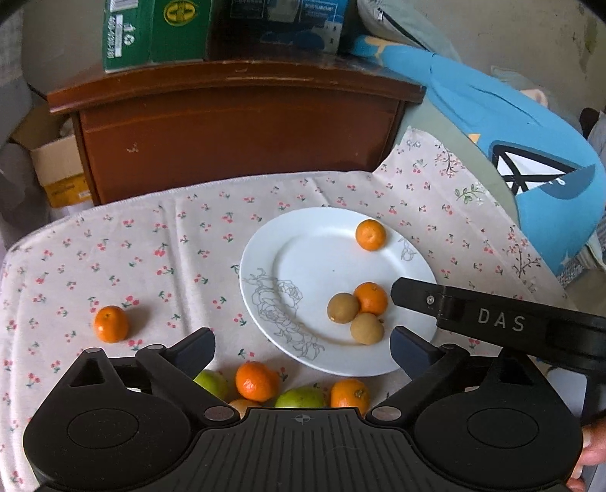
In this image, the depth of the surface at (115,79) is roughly 0.21 m.
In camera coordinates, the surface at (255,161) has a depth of 0.37 m.
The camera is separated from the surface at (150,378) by 0.07 m.
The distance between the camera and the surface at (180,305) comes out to 0.24 m.
